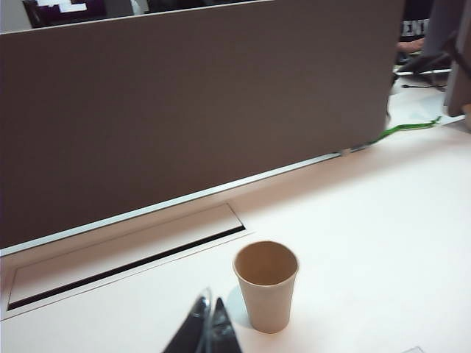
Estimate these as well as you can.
> How far is the tan paper cup in front of your fingers, counting only the direction they point? Answer in mm. Answer in a sentence.
The forward distance from the fingertips along the approach axis to the tan paper cup is 254 mm.
> Could you work out how far sideways the hand must move to line up with the tan paper cup? Answer in mm. Answer in a sentence.
Taken left-right from the claw, the tan paper cup is located 38 mm to the right.
